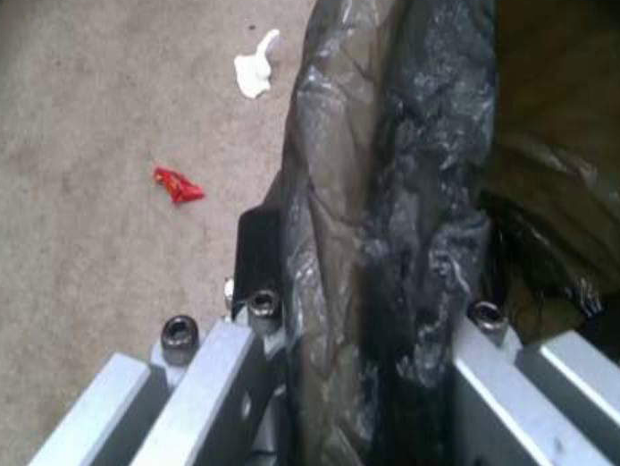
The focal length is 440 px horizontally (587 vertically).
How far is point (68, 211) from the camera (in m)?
0.67
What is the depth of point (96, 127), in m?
0.76
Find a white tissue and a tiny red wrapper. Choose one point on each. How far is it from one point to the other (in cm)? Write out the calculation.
White tissue: at (253, 66), depth ≈ 81.6 cm
Tiny red wrapper: at (181, 190), depth ≈ 68.5 cm
Gap in the image plane ≈ 20.2 cm
Depth gap = 81.6 - 68.5 = 13.1 cm
Distance = sqrt(gap in the image plane^2 + depth gap^2) = sqrt(20.2^2 + 13.1^2) = 24.1 cm
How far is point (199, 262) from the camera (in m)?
0.63
